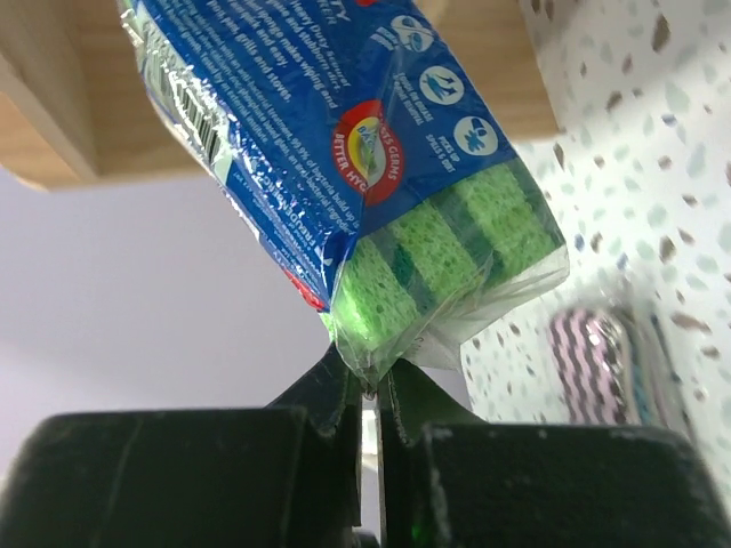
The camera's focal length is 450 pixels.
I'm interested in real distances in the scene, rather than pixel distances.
distance from pixel column 398, row 166 to pixel column 263, row 289 is roughly six hundred fifty-eight millimetres
Measured from the camera, the farther of pixel column 263, row 289 and pixel column 173, row 54 is pixel column 263, row 289.
Of pixel column 80, row 89 and pixel column 398, row 166, the one farther from the camera is pixel column 80, row 89.
Checking pixel column 664, row 94 against pixel column 331, row 207, the one with less depth is pixel column 331, row 207.
The range from the camera to pixel column 1, row 408 is six hundred six millimetres.
From pixel column 664, row 94 to pixel column 331, row 207 it is three hundred fifty-two millimetres.
The 3D distance between pixel column 80, row 89 and pixel column 173, row 54 comes to two hundred eighty-two millimetres.
